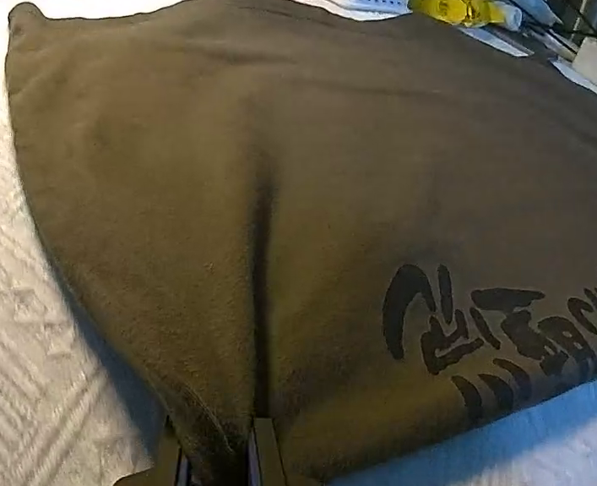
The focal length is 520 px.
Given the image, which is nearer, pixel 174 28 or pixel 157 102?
pixel 157 102

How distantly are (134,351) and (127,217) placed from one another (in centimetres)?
5.4

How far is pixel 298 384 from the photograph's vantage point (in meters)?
0.14

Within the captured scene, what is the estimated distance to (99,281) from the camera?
14.7 centimetres

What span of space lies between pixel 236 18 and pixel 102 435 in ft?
1.02

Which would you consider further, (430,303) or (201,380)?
(430,303)

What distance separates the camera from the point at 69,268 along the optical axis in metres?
0.15

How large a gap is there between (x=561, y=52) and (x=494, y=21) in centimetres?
11.1

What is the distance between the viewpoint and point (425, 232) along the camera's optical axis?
0.21 metres

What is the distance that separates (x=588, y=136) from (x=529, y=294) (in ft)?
0.81

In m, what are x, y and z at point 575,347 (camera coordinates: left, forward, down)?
(-0.114, 0.186, 0.038)

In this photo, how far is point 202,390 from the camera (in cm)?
12.6

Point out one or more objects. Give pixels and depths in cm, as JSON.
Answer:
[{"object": "black printed lettering", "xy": [561, 326], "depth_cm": 19.5}, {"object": "dark olive T-shirt", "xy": [308, 166], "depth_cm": 22.1}]

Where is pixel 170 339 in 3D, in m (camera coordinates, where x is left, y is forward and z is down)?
(0.035, 0.137, 0.026)

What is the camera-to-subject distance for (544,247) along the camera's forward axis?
236 mm

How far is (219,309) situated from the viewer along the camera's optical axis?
148 millimetres

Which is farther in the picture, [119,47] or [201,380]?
[119,47]

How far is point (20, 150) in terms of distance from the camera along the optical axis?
7.48 inches
